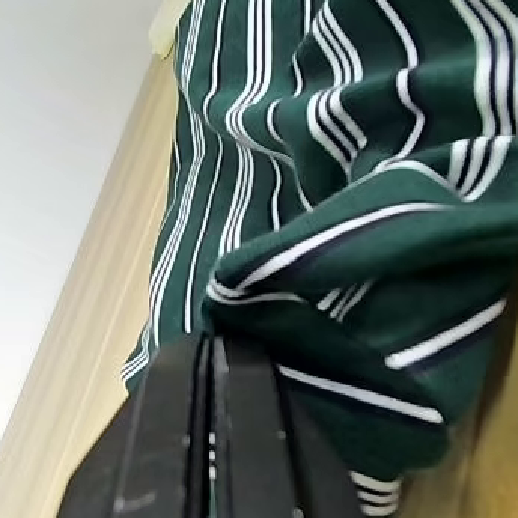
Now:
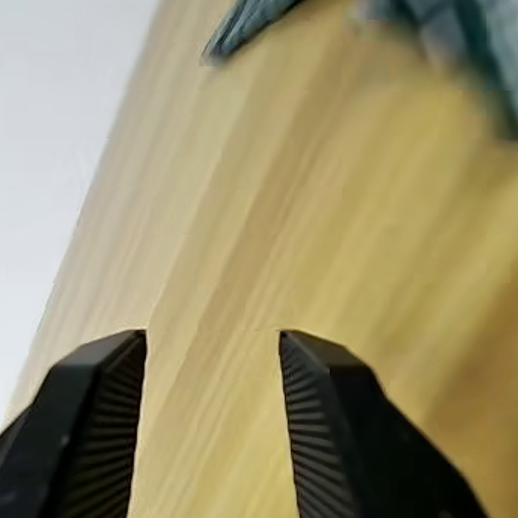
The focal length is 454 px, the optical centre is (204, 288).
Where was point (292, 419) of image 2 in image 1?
on the gripper
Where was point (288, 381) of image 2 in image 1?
on the gripper
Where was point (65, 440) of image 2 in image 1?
on the gripper
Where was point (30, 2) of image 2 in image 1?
out of view
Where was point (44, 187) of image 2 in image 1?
out of view
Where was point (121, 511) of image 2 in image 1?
on the gripper
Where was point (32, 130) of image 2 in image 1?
out of view
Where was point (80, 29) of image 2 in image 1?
out of view
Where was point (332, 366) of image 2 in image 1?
on the gripper
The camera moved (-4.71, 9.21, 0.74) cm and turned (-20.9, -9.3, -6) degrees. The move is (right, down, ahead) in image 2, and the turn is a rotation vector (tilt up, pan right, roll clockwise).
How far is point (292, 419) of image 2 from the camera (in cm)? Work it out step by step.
In image 1: it moves with the camera, so can't triangulate
Estimated depth ~ 8.8 cm
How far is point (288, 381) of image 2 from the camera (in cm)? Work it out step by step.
In image 1: it moves with the camera, so can't triangulate
Estimated depth ~ 9.5 cm
